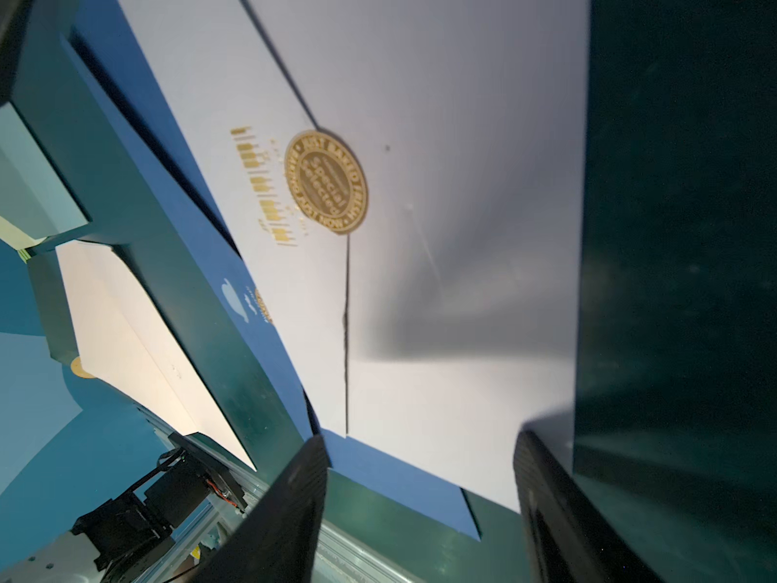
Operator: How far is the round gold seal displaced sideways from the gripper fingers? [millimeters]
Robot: Around 25 millimetres to the left.
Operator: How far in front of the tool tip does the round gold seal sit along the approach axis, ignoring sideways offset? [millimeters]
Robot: Still 26 millimetres.
